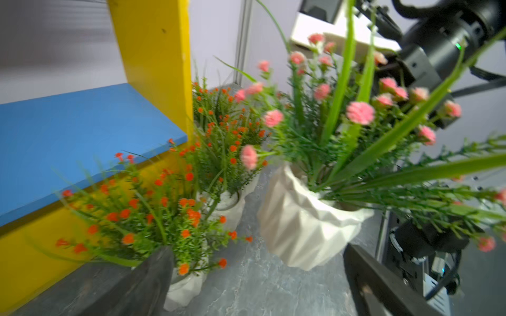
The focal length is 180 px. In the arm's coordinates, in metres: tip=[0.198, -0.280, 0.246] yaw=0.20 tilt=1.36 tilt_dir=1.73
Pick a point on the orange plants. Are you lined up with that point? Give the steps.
Orange plants: pixel (218, 153)
Going straight down, the gripper lands at: (235, 303)
Offset right in the picture: about -0.040 m
Offset up in the picture: about 0.164 m
Picture right, in the arm's axes = (cos(yaw), sin(yaw)) = (cos(0.20), sin(0.20)) = (0.980, 0.199)
Picture up, in the arm's axes = (-sin(yaw), cos(yaw)) = (-0.199, 0.980)
Move = offset right * picture right + offset up * picture up = -0.040 * (0.980, 0.199) + 0.164 * (-0.199, 0.980) = (-0.072, 0.153) m
Goal = tip + move = (0.198, -0.280) + (-0.072, 0.153) = (0.126, -0.127) m
Length of the move = sqrt((-0.072)^2 + 0.153^2) = 0.169 m
Lined up (within 0.02 m)? 0.169 >= 0.02, so no
